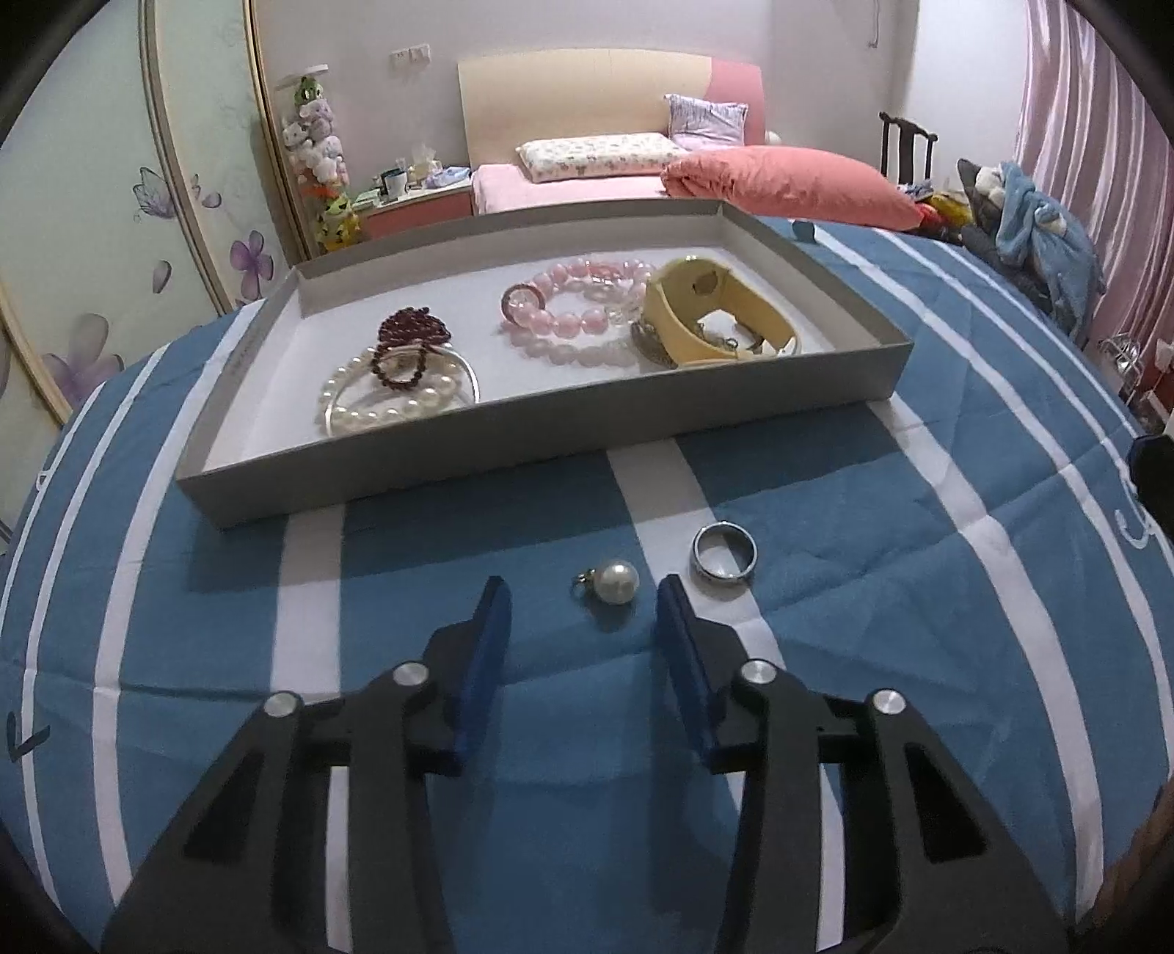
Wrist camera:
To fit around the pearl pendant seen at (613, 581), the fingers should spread 0.014 m.
